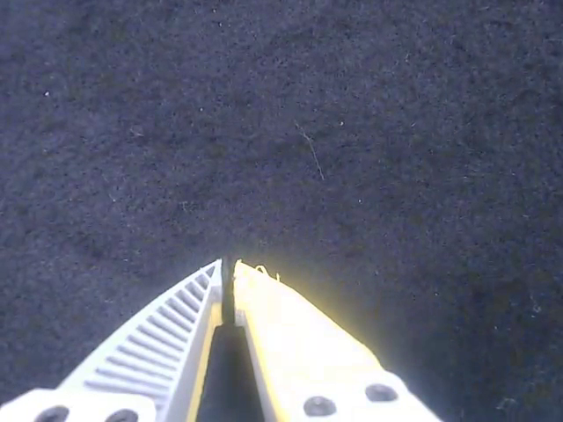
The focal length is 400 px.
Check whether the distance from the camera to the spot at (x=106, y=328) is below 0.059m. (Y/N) N
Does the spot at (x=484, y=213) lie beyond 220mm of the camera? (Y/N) N
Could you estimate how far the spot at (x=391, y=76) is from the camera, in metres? about 0.15m
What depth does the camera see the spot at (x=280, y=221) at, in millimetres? about 144mm
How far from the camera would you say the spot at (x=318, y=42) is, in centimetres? about 15cm
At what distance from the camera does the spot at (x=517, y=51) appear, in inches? about 6in
